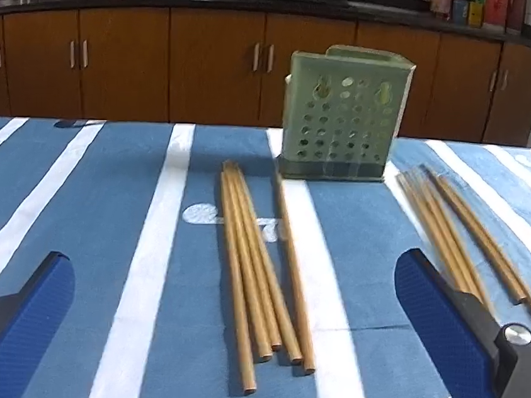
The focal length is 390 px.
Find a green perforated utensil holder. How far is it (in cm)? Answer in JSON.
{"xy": [344, 102], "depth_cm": 39.2}
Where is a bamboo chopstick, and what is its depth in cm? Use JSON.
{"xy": [229, 190], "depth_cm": 39.4}
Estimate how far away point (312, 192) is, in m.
0.41
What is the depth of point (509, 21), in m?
1.64
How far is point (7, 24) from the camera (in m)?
1.39
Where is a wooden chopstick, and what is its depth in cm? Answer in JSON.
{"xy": [302, 321], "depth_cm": 24.0}
